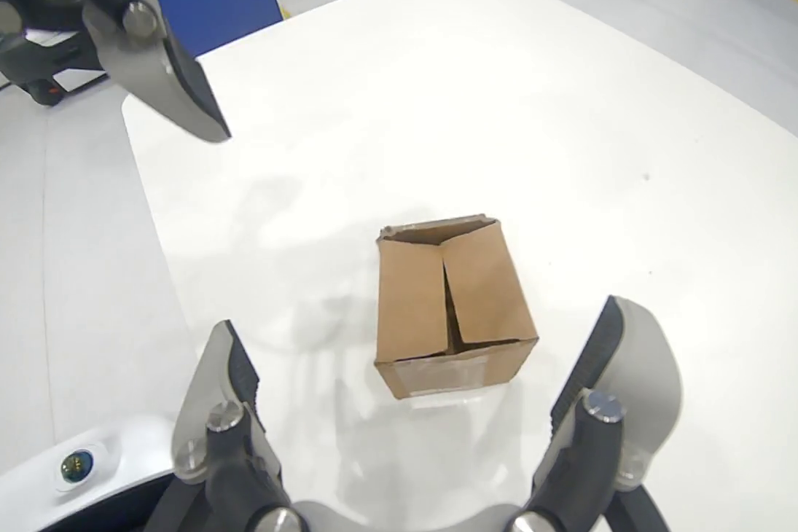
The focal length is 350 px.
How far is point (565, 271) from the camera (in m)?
0.28
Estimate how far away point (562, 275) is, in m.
0.28
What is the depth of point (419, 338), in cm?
18.0
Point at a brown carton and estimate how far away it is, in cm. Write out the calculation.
Location: (457, 310)
Edge pixels: (378, 314), (523, 294)
Size in pixels = sqrt((523 - 378)^2 + (314 - 294)^2) = 146 px
Physical size: about 7.7 cm
Distance from the camera = focal length * physical size / size in pixels = 350 * 7.7 / 146 = 18.5 cm
